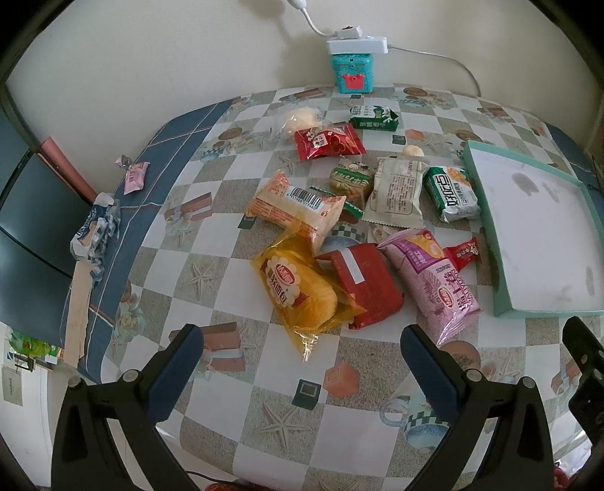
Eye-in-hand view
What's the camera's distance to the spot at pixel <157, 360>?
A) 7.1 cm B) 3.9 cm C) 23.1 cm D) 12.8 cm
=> A
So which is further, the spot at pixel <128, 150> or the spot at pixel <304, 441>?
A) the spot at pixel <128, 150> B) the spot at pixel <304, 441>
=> A
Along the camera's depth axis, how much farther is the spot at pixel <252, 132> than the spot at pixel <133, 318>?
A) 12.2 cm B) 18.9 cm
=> A
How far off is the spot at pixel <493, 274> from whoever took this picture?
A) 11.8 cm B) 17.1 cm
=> B
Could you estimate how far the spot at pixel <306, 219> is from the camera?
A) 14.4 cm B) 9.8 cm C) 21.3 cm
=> C
